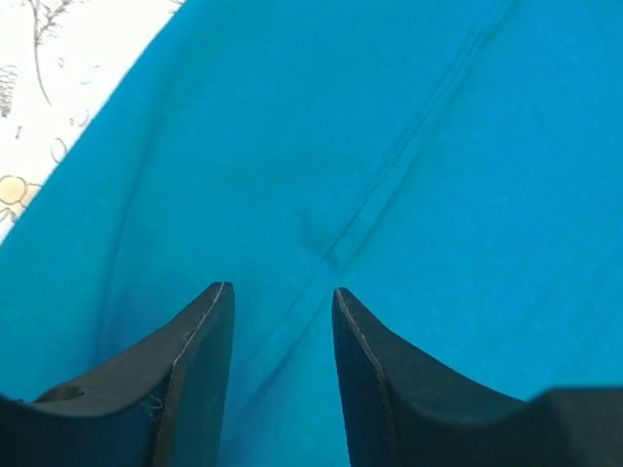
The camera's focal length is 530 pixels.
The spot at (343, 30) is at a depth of 8.4 inches.
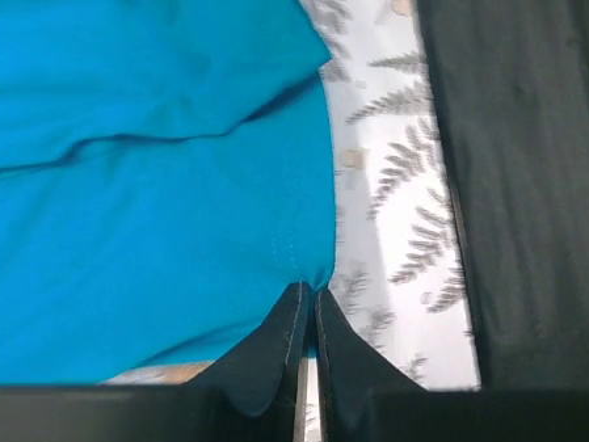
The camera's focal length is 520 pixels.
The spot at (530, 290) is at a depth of 8.3 inches.
